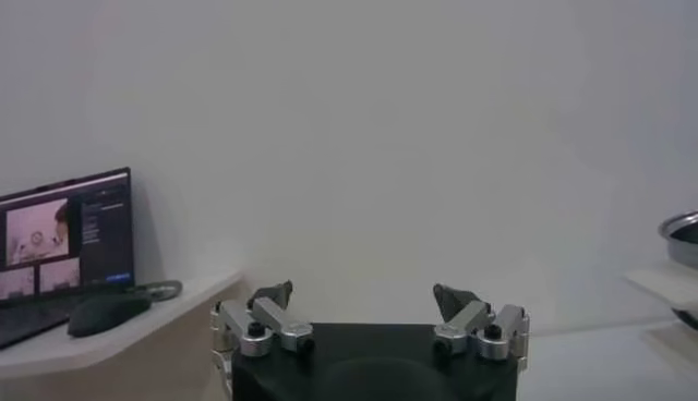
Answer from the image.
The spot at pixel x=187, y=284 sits 69 centimeters from the camera.
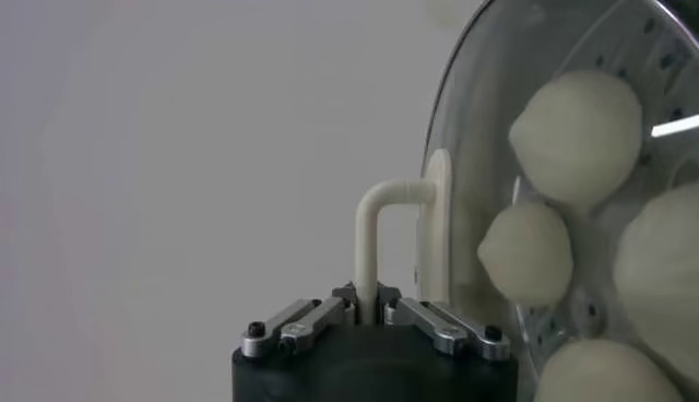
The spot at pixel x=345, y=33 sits 52 centimeters from the camera.
